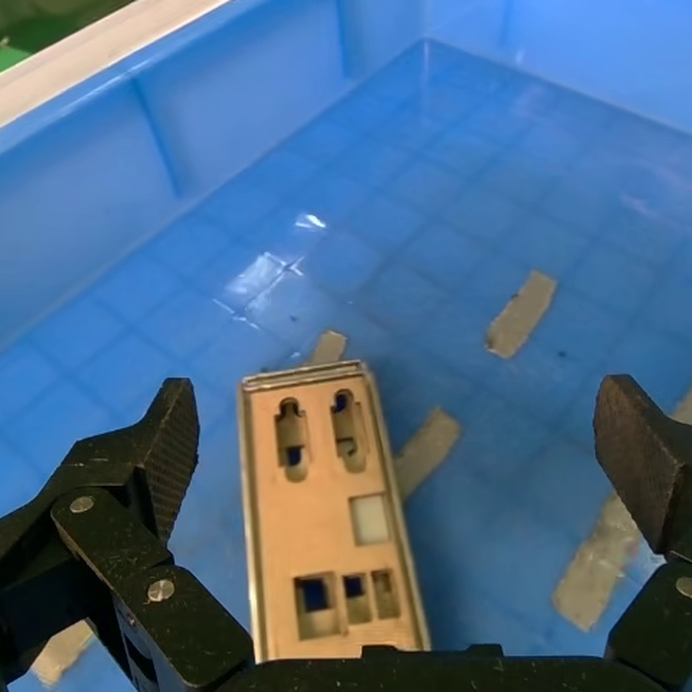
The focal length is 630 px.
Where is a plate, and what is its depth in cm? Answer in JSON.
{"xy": [330, 532], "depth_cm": 19.3}
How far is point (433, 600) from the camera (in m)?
0.194
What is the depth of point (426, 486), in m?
0.218
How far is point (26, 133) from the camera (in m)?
0.234
